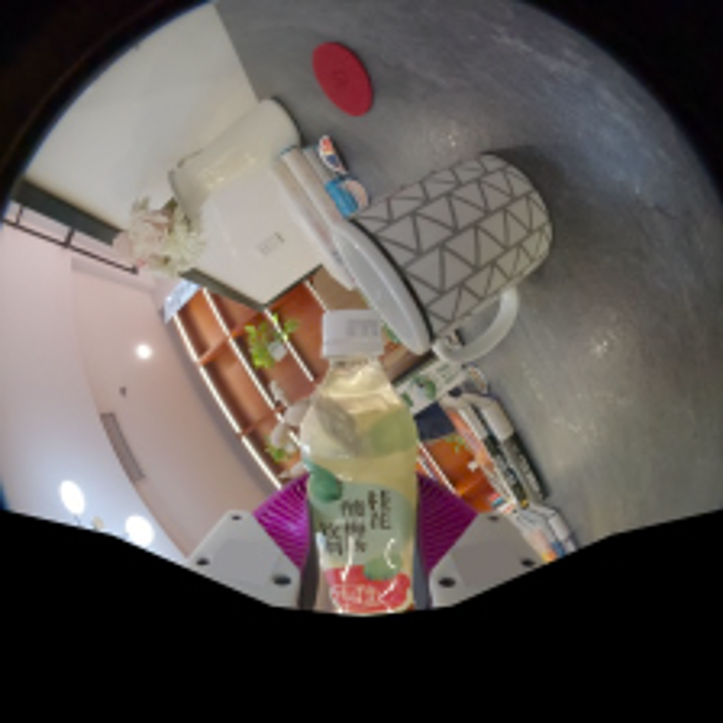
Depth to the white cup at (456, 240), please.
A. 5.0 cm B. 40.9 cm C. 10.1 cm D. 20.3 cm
C.

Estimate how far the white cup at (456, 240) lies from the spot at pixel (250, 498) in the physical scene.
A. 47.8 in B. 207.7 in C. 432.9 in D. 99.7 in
D.

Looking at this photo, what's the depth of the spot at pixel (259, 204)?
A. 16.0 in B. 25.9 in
B.

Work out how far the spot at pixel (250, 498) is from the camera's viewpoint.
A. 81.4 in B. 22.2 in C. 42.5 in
A.

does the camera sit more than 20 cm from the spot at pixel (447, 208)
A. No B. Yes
A.

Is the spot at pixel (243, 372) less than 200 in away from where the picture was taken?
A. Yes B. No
A.

